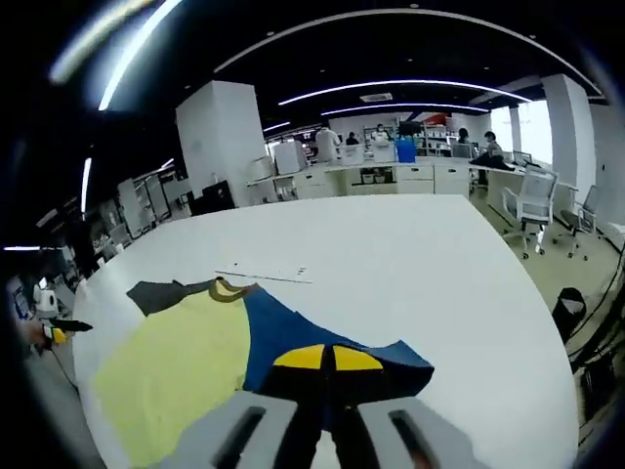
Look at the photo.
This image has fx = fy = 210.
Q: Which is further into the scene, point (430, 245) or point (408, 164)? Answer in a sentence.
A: Of point (430, 245) and point (408, 164), the one farther from the camera is point (408, 164).
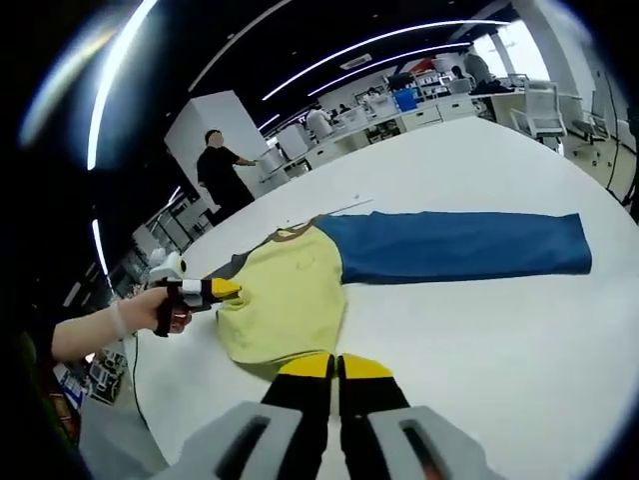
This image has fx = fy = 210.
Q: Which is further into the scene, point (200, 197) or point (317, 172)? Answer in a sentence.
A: Of point (200, 197) and point (317, 172), the one farther from the camera is point (200, 197).
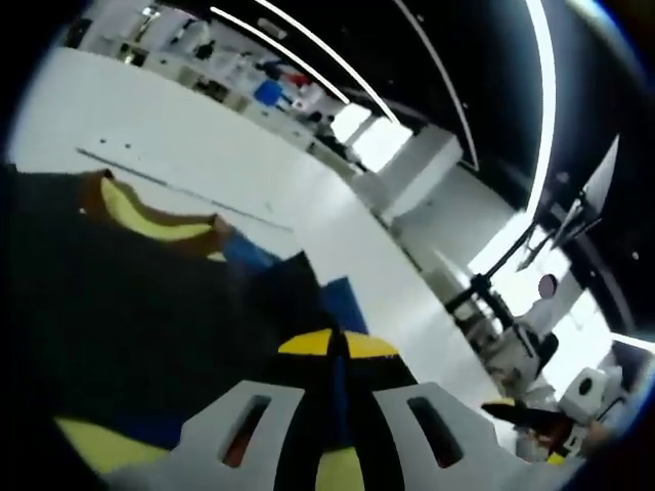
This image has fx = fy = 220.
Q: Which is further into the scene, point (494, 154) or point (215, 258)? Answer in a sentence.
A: Of point (494, 154) and point (215, 258), the one farther from the camera is point (494, 154).
